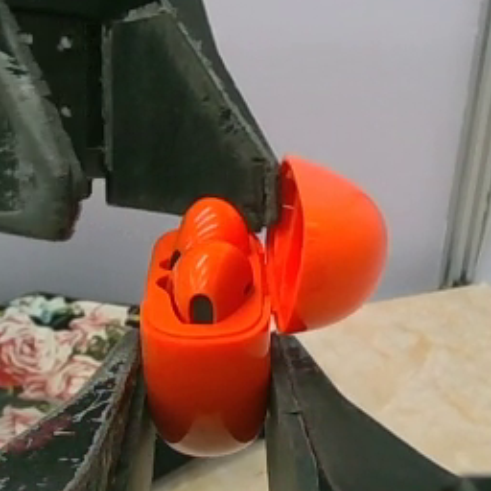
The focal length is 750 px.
Question: How far from the camera would you say the lid at (327, 244) is? Answer in centimetres. A rough figure will do. Tell me briefly.
Answer: About 11 cm from the camera.

Question: I'm curious how wide the lid at (327, 244) is. Answer in centimetres. A rough figure will do. Tell me briefly.
Answer: I'd say 2 cm.

